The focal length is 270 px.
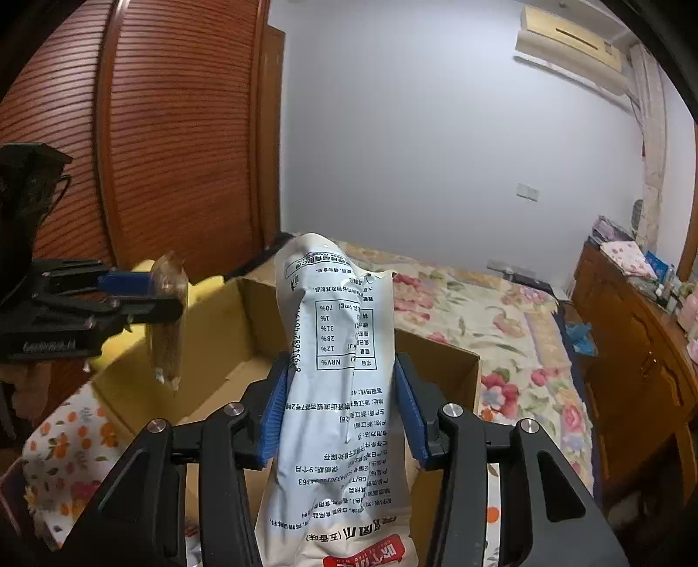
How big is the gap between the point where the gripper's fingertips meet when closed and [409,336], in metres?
0.145

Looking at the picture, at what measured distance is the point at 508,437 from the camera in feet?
0.209

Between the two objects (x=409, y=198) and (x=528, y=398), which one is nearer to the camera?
(x=528, y=398)

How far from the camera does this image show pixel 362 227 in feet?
6.944

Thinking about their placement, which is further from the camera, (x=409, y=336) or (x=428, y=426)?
(x=409, y=336)

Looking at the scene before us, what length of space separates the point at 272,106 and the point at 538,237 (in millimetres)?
2250

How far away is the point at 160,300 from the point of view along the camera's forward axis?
0.138 m

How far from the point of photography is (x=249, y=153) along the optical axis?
41.25 inches

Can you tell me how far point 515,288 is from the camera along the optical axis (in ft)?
3.701

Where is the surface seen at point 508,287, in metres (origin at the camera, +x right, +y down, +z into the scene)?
(0.815, -0.009, 1.137)

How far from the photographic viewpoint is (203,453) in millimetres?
54

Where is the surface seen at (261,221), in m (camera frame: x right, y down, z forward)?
(-0.400, -0.339, 1.273)

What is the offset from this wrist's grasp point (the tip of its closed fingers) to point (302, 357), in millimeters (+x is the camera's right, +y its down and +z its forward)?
(-16, -11, -32)

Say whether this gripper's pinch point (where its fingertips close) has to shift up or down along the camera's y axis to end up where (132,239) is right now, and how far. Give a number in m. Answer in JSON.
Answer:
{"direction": "up", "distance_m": 0.196}

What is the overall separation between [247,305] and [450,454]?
1.094 feet

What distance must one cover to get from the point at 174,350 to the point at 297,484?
13.5 centimetres

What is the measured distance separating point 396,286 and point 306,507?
1.080 meters

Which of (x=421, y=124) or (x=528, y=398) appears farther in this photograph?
(x=421, y=124)

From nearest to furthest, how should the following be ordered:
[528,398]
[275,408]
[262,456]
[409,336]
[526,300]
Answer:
[262,456] < [275,408] < [409,336] < [528,398] < [526,300]

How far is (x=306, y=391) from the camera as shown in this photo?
0.300 ft

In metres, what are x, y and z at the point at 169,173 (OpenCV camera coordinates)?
(-0.586, -0.394, 0.715)

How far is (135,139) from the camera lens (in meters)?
0.537

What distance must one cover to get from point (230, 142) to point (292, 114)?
48.08 inches

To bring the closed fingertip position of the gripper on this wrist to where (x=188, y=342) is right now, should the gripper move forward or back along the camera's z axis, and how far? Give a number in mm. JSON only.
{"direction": "forward", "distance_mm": 144}

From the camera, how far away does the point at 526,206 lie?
151.2cm

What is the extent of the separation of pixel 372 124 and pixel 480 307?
146.5 centimetres

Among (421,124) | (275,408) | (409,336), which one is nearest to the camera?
(275,408)
